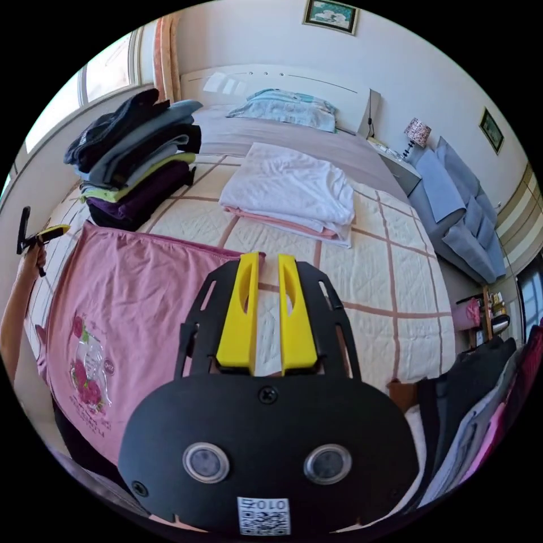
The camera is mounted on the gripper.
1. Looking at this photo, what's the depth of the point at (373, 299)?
260 millimeters.
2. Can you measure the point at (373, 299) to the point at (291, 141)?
722 millimeters.
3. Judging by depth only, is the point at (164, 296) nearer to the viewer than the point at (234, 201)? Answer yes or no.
Yes.
